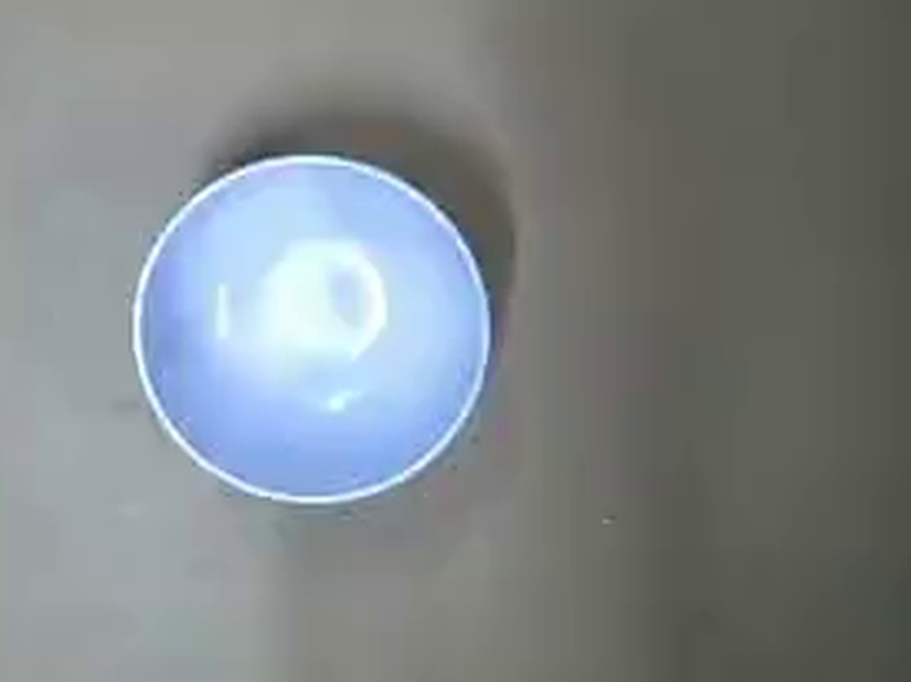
The purple bowl measures 14.0 cm across.
The distance from the camera to the purple bowl is 53.0 cm.
